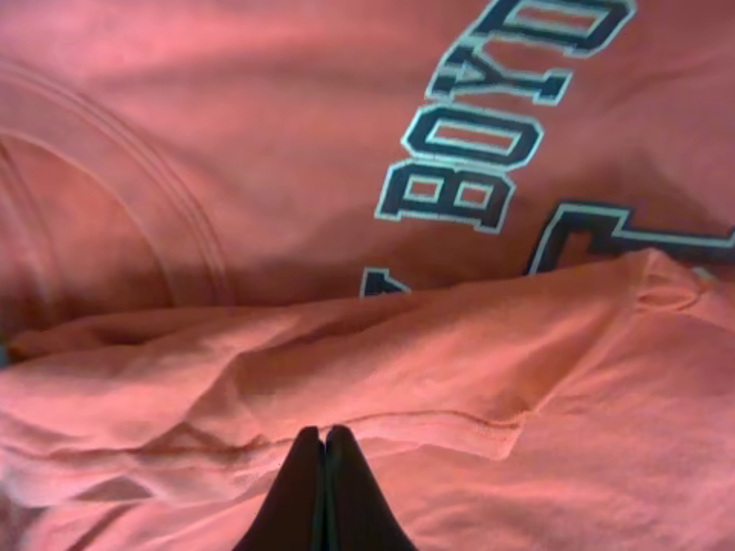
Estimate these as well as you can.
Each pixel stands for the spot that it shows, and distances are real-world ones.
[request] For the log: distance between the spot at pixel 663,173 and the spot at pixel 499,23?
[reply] 8.2cm
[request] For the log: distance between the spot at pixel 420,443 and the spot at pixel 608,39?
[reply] 15.3cm
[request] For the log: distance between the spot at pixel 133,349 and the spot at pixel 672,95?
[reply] 20.3cm
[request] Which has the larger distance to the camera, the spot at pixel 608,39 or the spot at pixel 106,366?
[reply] The spot at pixel 608,39
